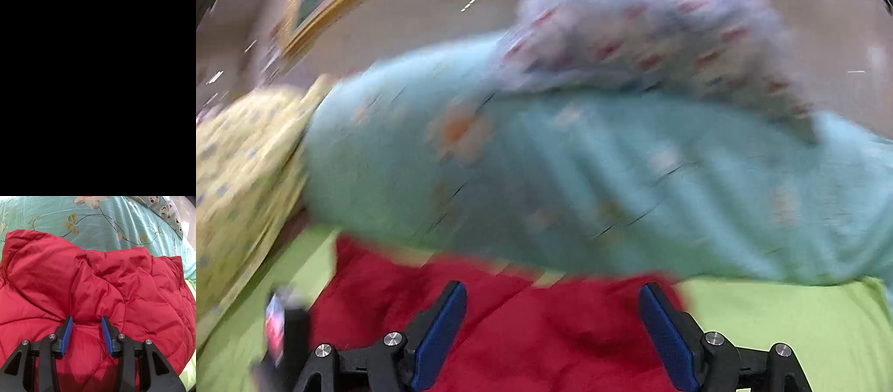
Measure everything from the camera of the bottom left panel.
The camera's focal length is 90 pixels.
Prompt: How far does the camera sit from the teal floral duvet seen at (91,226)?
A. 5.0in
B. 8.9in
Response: B

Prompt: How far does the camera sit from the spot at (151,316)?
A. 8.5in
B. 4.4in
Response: B

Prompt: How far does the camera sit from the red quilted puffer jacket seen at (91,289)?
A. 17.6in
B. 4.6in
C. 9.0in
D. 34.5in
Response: B

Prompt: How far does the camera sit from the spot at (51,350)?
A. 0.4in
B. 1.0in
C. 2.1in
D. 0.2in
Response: C

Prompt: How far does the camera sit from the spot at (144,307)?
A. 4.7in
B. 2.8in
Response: A

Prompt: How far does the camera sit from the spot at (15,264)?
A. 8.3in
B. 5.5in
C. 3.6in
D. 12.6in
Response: C

